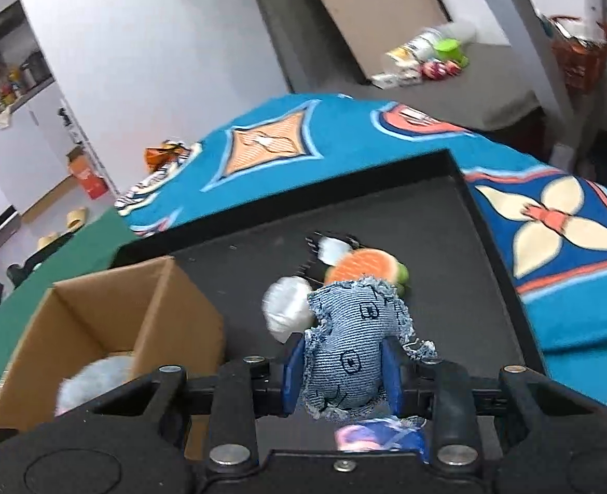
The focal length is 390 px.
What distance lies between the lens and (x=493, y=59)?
65.1cm

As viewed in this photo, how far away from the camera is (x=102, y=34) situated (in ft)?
3.910

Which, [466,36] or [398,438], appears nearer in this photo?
[398,438]

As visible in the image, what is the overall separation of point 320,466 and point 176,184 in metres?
0.588

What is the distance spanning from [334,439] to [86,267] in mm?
467

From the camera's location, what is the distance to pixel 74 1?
1056 millimetres

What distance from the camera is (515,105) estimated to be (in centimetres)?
48.4

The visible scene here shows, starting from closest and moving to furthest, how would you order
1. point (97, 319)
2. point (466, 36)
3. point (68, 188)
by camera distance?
point (97, 319)
point (466, 36)
point (68, 188)

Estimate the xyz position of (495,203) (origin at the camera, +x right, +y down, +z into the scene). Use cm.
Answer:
(17.0, -3.9, 31.4)

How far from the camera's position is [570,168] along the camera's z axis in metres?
0.561

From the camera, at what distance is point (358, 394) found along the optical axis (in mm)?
117

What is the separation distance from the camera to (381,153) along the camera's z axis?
1.448 feet

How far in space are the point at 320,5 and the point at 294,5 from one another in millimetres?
54

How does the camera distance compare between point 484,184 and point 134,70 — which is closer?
point 484,184

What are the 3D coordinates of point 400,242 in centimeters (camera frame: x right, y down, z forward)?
(8.3, -0.4, 32.5)

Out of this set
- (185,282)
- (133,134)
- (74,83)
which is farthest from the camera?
(133,134)

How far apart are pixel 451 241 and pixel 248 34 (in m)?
1.543

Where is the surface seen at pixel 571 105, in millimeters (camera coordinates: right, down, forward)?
(420, -229, 478)

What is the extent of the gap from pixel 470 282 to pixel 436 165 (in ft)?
0.448

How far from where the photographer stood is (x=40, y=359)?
264mm

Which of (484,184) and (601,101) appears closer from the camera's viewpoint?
(484,184)

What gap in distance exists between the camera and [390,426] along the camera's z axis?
201 millimetres

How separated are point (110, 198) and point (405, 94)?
169.9cm
